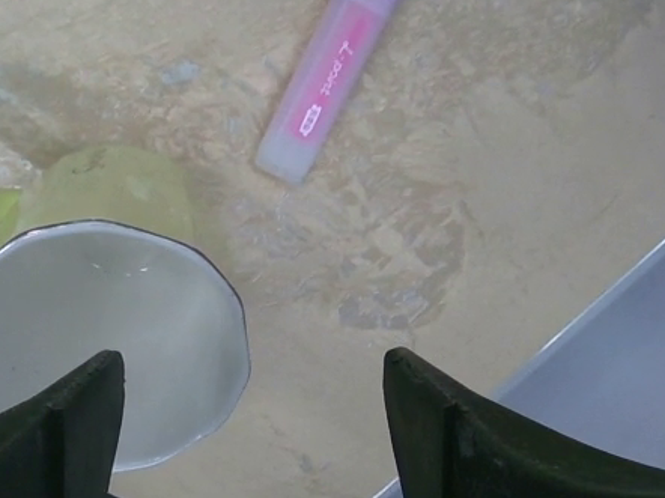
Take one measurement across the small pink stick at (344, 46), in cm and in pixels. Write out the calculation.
Physical size ≈ 2.3 cm
Edge pixels: (315, 31), (367, 58)
Apparent size = √((367 − 315)² + (58 − 31)²) = 59 px
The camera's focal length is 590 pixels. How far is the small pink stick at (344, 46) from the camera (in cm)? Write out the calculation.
Depth = focal length × physical size / apparent size = 590 × 2.3 / 59 = 23.0 cm
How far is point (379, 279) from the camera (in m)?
0.296
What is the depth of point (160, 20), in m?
0.225
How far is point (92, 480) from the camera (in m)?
0.119
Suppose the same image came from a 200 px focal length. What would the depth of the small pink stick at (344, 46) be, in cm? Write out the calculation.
Depth = focal length × physical size / apparent size = 200 × 2.3 / 59 = 7.8 cm
